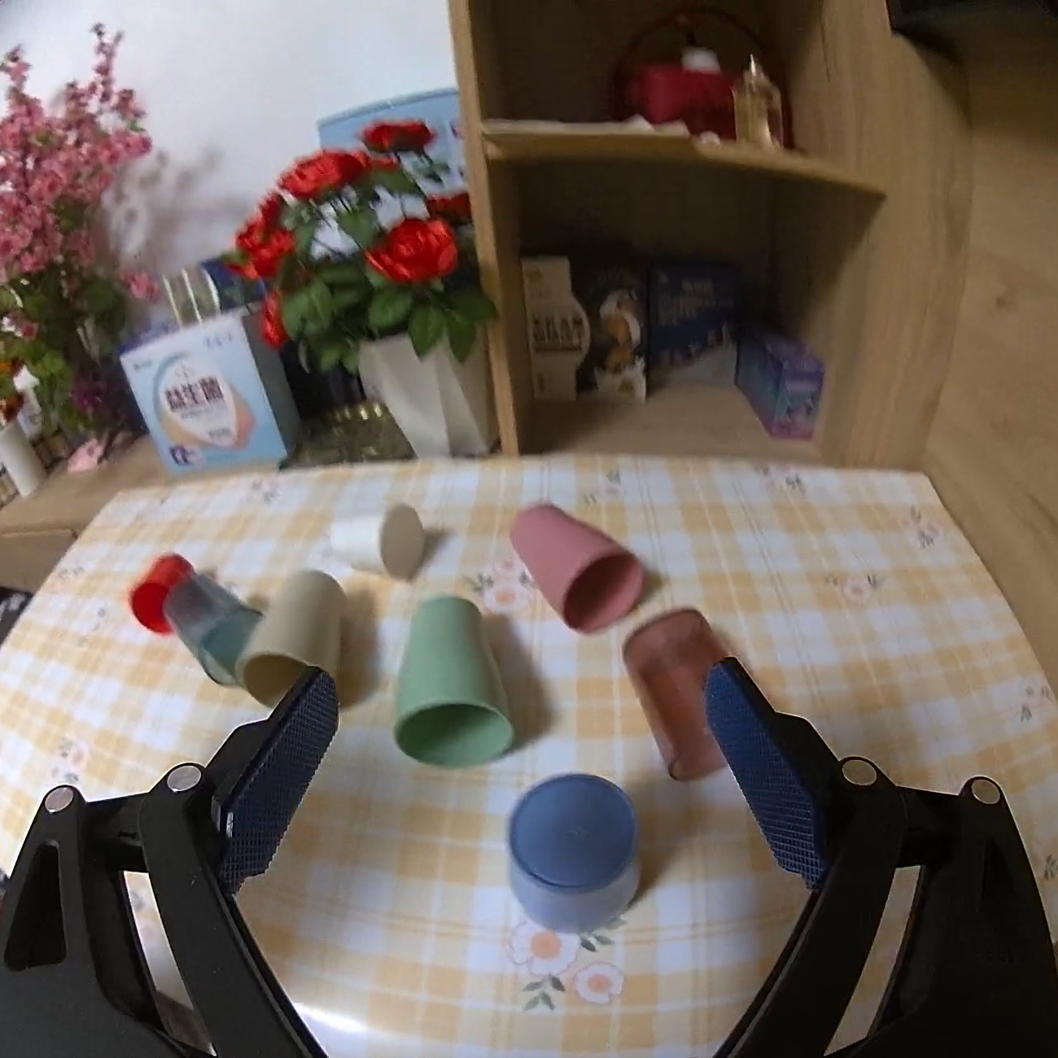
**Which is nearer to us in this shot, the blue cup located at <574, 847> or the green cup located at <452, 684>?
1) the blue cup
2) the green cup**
1

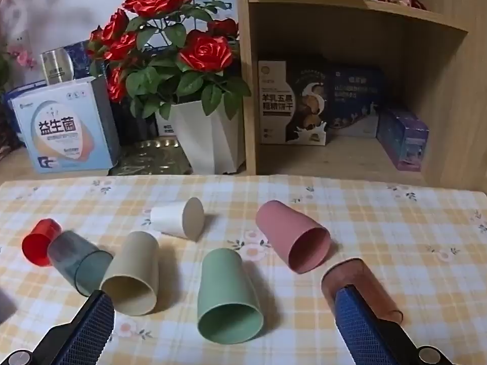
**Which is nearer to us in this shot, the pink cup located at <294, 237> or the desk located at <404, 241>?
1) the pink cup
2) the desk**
1

